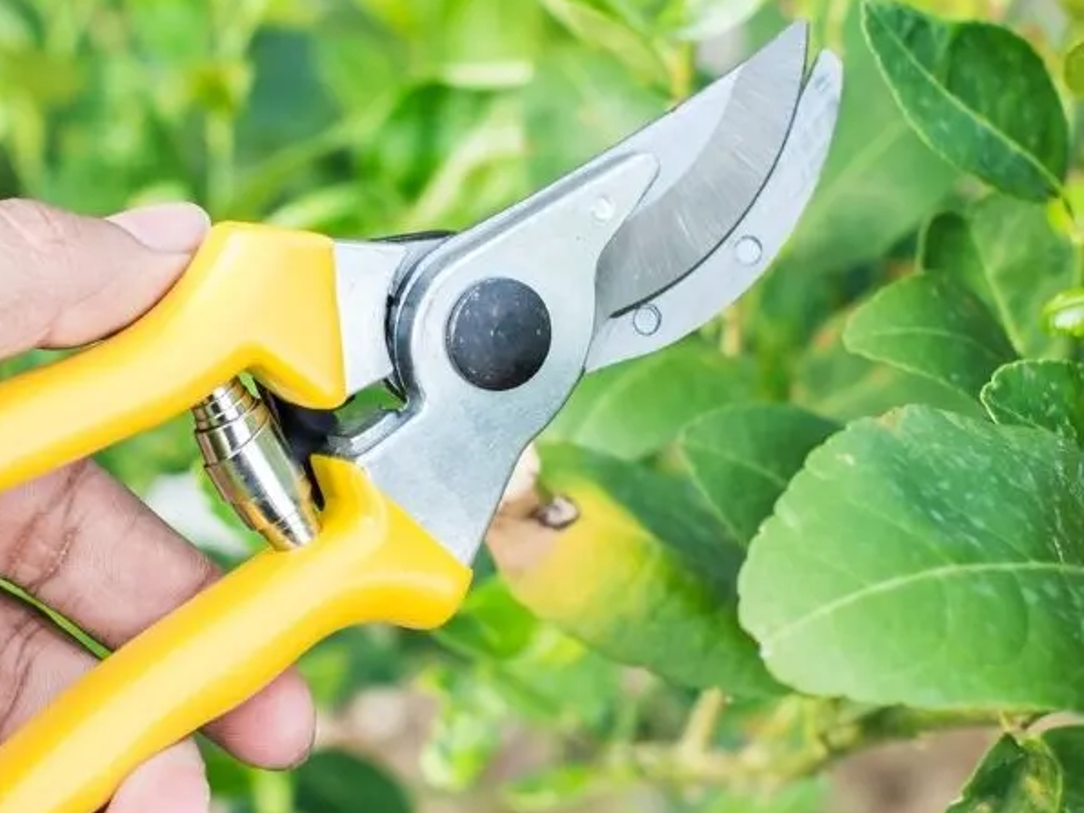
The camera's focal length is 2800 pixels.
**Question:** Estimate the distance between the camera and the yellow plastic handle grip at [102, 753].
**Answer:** Approximately 37.0 cm.

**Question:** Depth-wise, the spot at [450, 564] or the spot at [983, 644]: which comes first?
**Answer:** The spot at [983, 644].

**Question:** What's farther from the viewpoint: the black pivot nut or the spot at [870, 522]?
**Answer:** The black pivot nut.

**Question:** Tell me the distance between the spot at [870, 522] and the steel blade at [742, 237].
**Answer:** Approximately 6.4 cm.

